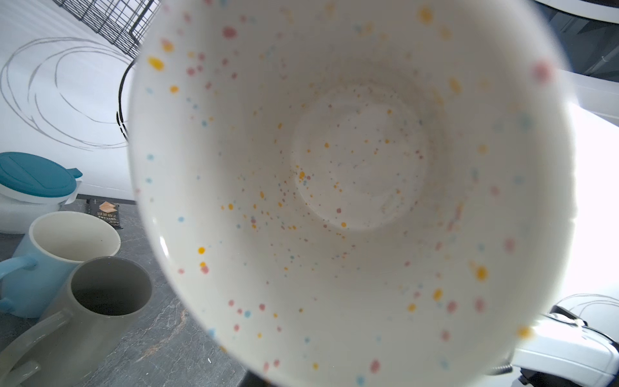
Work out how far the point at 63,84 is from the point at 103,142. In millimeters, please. Approx. 112 mm
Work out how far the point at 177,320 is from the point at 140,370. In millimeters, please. Approx. 91 mm
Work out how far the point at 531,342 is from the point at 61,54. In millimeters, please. Approx. 736 mm
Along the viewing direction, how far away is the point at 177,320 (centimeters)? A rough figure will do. Approx. 39 cm
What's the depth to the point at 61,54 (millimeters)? Approx. 335 mm
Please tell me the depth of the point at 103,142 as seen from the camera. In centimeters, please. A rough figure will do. Approx. 44 cm
